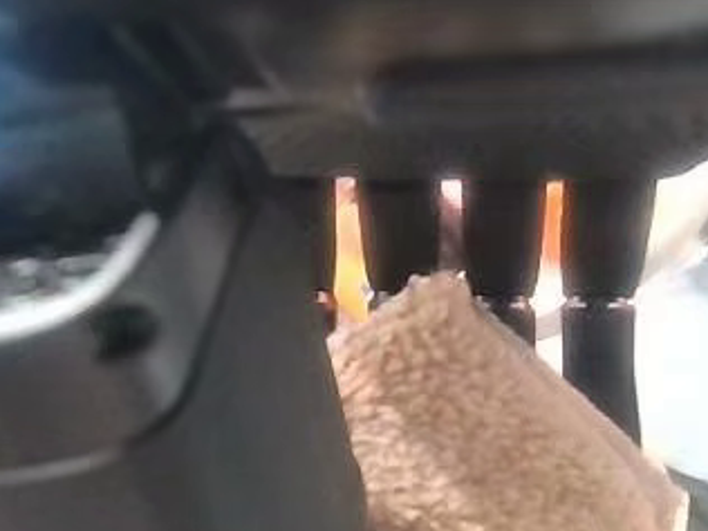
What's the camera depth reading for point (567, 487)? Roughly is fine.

Measured from the camera, point (567, 487) is 0.08 m away.

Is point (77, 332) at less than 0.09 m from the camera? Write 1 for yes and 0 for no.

1

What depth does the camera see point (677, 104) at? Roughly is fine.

Along the camera's viewing axis, point (677, 104) is 0.06 m out.

